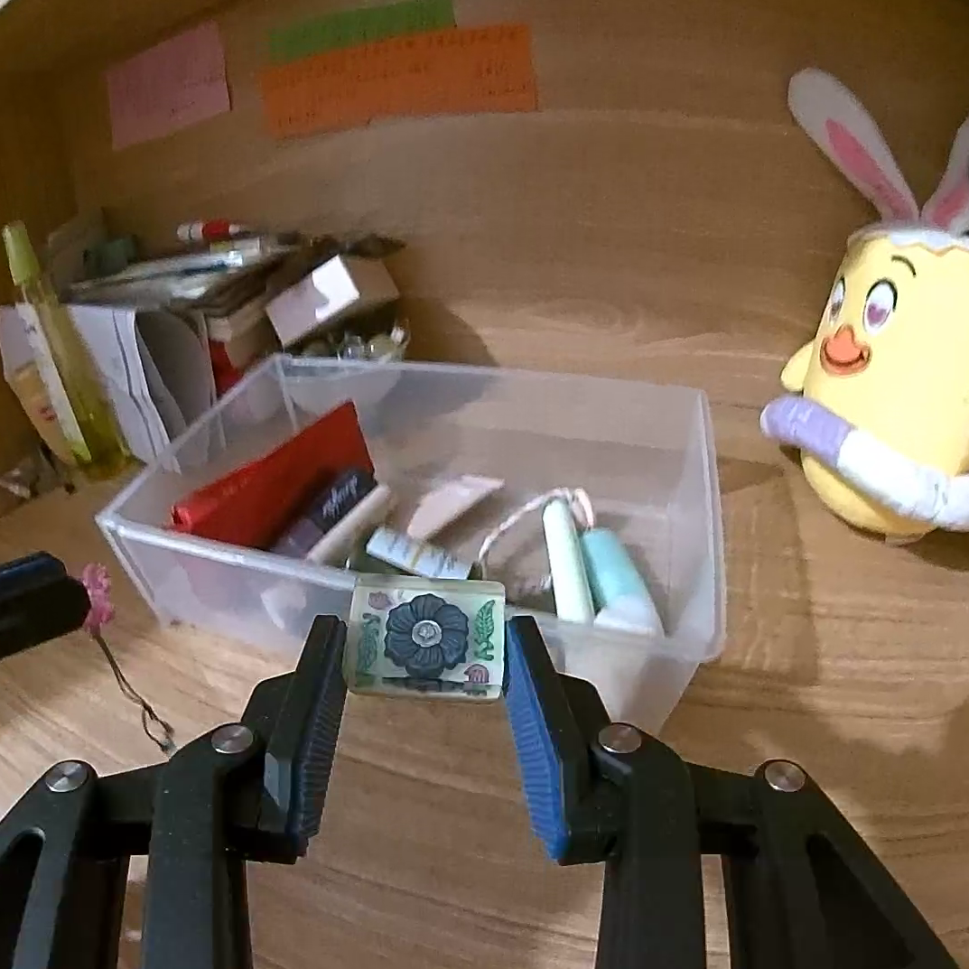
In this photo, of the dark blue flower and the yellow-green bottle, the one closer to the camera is the dark blue flower.
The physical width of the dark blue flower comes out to 0.019 m.
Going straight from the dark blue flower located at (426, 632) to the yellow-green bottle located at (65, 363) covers 0.374 m.
